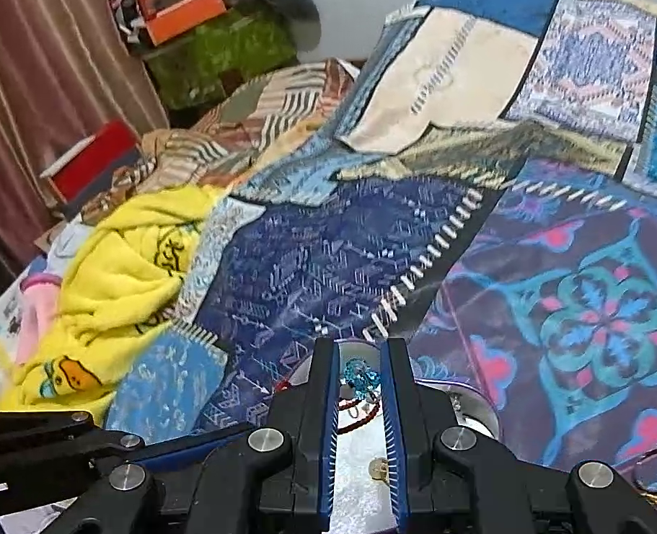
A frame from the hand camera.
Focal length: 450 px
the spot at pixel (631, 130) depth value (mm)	400
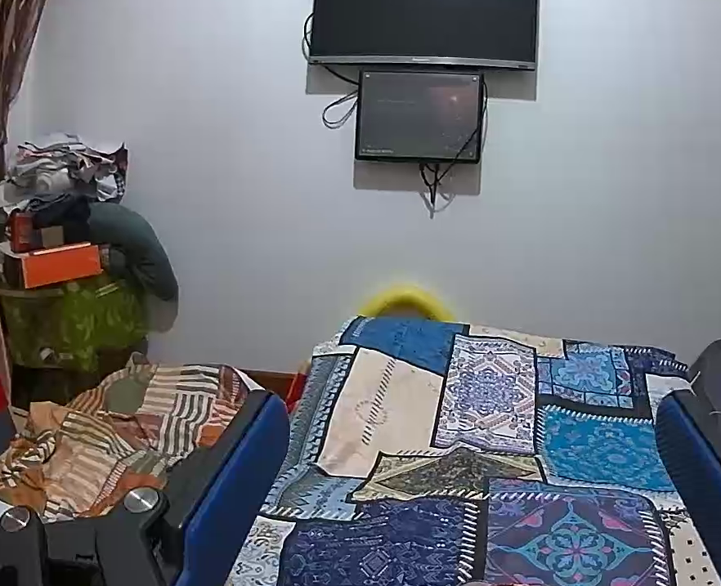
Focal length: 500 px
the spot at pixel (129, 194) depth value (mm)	1801
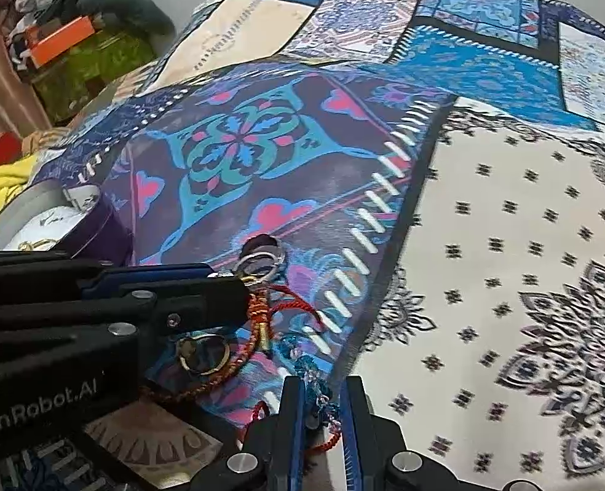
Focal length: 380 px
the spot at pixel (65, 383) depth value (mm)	60
